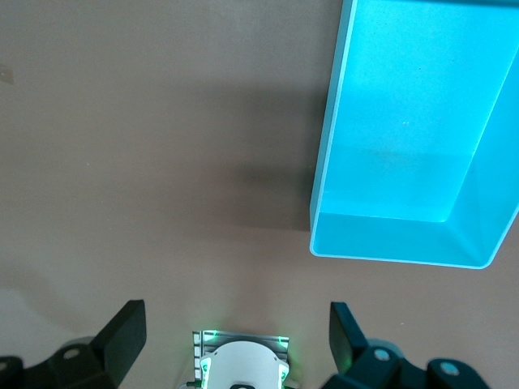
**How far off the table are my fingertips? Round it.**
about 0.32 m

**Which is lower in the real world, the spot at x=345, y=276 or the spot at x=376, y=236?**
the spot at x=345, y=276

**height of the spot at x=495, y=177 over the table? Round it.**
about 0.06 m

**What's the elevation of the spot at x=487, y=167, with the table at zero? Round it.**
about 0.04 m

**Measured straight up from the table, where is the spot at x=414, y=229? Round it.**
about 0.03 m

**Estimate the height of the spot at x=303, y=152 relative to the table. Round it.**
about 0.00 m

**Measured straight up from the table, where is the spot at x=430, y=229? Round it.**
about 0.03 m

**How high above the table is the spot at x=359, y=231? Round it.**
about 0.05 m

